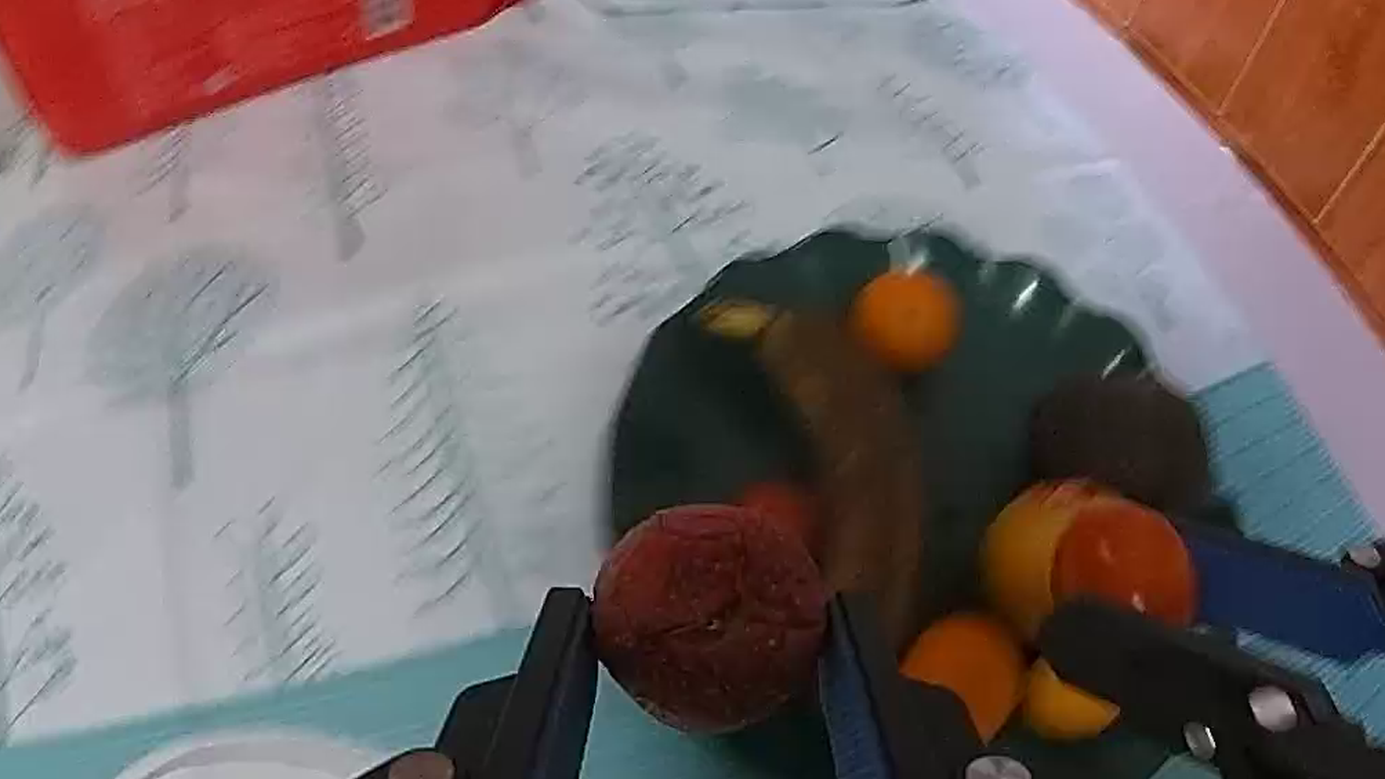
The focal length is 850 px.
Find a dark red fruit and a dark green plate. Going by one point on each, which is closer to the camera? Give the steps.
Dark red fruit: pixel (709, 620), depth ≈ 10.7 cm
Dark green plate: pixel (688, 365), depth ≈ 30.3 cm
Comparison: 10.7 < 30.3
Closer to the camera: dark red fruit
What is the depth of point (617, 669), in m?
0.11
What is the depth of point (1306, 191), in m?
1.44
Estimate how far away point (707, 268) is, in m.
0.36
